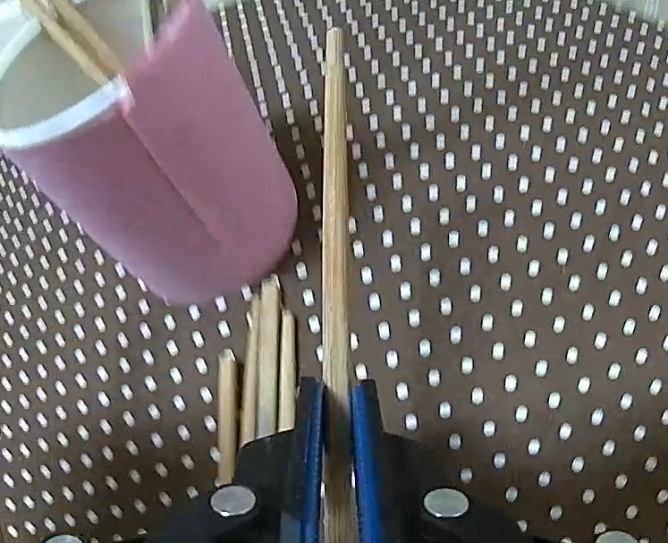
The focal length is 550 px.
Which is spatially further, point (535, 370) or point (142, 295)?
point (142, 295)

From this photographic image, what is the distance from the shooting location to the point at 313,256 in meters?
0.216

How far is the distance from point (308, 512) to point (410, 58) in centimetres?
22.7

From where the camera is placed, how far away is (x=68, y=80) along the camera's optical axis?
172 millimetres

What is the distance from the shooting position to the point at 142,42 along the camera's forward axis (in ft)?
0.579

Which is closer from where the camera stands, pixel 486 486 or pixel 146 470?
pixel 486 486

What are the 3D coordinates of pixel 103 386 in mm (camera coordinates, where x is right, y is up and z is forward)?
(-96, -48, 212)

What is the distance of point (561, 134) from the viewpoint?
0.214 meters

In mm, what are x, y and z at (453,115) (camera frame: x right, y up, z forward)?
(53, 69, 234)

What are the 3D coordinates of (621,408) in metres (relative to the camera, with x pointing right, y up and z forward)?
(0.095, -0.046, 0.161)

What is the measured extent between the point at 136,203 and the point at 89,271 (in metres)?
0.102

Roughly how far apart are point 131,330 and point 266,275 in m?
0.063

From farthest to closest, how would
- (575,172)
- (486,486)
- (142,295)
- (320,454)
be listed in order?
(142,295) > (575,172) > (486,486) > (320,454)

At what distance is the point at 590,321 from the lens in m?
0.177

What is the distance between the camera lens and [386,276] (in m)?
0.204

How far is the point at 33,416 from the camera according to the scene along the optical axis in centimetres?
21.4

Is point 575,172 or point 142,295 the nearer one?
point 575,172

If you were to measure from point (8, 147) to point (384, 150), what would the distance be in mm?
151

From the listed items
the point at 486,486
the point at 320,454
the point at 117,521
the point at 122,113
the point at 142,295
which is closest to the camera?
the point at 320,454

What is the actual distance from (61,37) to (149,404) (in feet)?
0.464

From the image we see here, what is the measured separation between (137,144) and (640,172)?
7.33 inches

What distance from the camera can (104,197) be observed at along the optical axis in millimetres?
154

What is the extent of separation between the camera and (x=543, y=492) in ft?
0.513
